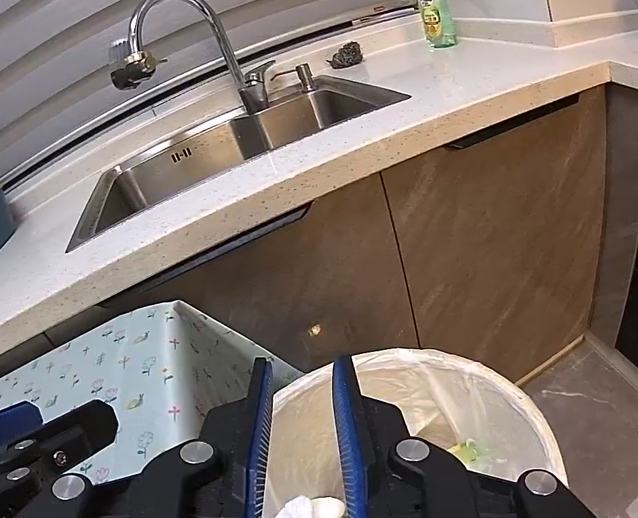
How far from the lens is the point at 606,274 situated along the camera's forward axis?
830 millimetres

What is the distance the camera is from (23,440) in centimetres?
10.0

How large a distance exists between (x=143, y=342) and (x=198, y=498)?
1.305ft

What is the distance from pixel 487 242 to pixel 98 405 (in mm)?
649

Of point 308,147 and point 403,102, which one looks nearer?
point 308,147

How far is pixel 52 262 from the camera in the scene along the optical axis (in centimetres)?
53.3

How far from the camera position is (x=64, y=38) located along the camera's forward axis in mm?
773

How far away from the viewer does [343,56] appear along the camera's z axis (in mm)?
925

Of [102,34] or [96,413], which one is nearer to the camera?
[96,413]

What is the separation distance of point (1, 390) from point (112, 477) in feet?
0.999

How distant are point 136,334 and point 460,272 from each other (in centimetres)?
50.6

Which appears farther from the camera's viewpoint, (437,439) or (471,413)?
(437,439)

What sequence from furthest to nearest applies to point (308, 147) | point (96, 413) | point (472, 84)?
point (472, 84) → point (308, 147) → point (96, 413)

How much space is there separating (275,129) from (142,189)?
33.1cm

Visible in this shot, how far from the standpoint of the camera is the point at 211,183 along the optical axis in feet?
1.799

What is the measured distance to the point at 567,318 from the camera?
89.2cm

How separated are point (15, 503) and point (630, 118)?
888mm

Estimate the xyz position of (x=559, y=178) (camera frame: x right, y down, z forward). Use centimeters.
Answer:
(43.4, -14.6, 66.2)

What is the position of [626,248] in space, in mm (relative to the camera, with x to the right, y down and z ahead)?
(669, -27, 736)

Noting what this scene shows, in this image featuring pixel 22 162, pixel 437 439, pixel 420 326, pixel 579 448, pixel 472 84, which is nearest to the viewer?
pixel 437 439

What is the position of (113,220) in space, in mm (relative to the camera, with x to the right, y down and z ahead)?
(-386, -75, 724)

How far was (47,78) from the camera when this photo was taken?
80.3cm

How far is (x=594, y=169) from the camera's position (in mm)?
686
